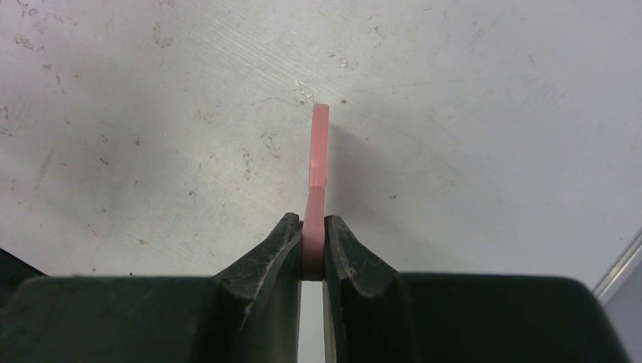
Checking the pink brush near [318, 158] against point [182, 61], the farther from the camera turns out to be point [182, 61].
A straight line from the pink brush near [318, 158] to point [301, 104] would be 0.15 metres long.
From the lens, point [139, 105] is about 0.34 metres away.
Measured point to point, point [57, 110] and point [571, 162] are 0.53 metres apart.
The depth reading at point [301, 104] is 0.33 metres.
